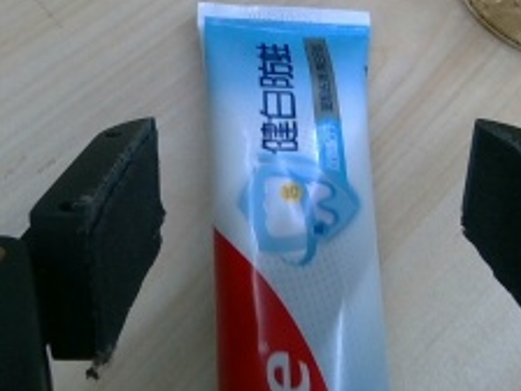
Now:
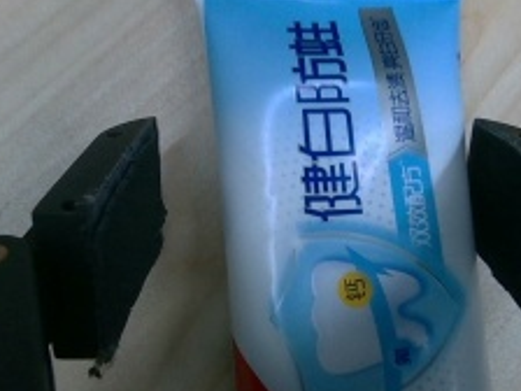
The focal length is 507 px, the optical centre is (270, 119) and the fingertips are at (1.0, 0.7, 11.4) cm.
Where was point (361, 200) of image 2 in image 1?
[297, 143]
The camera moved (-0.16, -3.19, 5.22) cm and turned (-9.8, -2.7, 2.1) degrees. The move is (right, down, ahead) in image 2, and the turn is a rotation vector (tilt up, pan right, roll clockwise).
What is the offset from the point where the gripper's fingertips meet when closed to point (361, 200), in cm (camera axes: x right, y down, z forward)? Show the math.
Match in image 1: (297, 143)
Lens distortion: small
Without the rotation = (297, 143) rotated by (9.8, 2.7, -2.1) degrees = (321, 54)
Disparity in y = 54 − 200 = -146 px
Pixels from centre = 54 − 119 = -65 px
Depth = (focal length × move down − pixels from centre × move ahead) ÷ disparity = (507 × (-3.19) − (-65) × 5.22) ÷ (-146) = (-1617.33 − (-339.3)) ÷ (-146) = -1278.03 ÷ (-146) = 8.8 cm
Right of the camera = (x − centre x) × depth ÷ focal length = (361 − 270) × 8.8 ÷ 507 = 1.6 cm
Down from the camera = (y − centre y) × depth ÷ focal length = (200 − 119) × 8.8 ÷ 507 = 1.4 cm
From the fingertips = (right, down, depth) − fingertips = (1.6, 1.4, 8.8) − (1.0, 0.7, 11.4) = (0.6, 0.7, -2.6) cm
Between the fingers? maybe
